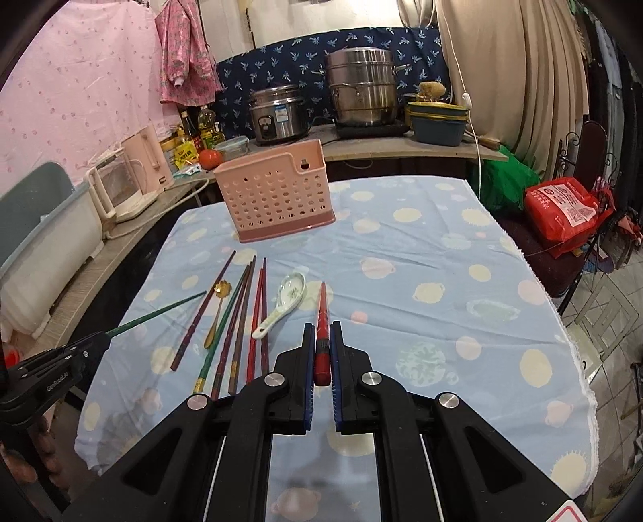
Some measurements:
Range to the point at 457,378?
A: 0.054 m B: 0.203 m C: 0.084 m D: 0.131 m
B
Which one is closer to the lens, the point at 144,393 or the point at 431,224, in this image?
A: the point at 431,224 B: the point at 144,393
B
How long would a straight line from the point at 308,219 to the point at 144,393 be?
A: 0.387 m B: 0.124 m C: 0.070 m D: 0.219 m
A
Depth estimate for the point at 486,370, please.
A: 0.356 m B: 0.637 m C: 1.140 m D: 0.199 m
D
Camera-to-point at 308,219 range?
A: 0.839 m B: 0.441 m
B
